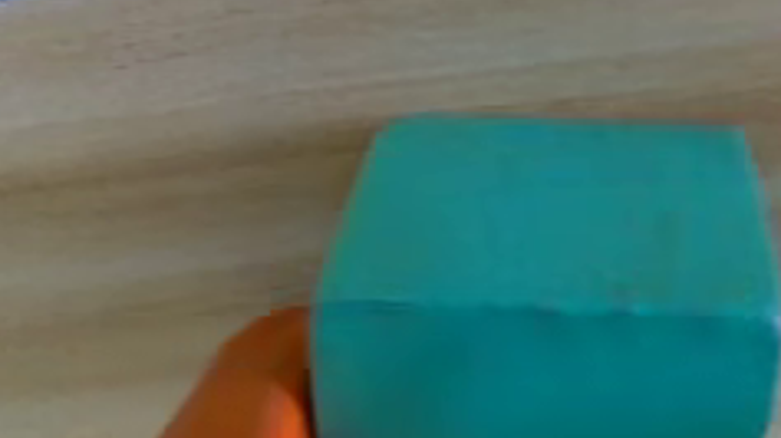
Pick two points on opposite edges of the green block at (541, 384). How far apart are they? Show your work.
Physical size ≈ 3.9 cm
Opposite edges: (313, 377), (771, 393)
Size in pixels = √((771 - 313)² + (393 - 377)²) = 458 px
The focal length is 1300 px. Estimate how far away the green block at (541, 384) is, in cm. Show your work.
Distance from the camera = focal length · physical size / size in pixels = 1300 · 3.9 / 458 = 11.1 cm
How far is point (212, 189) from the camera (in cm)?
15.0
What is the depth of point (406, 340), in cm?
11.0
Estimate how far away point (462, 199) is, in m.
0.122
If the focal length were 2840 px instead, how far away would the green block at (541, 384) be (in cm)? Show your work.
Distance from the camera = focal length · physical size / size in pixels = 2840 · 3.9 / 458 = 24.2 cm
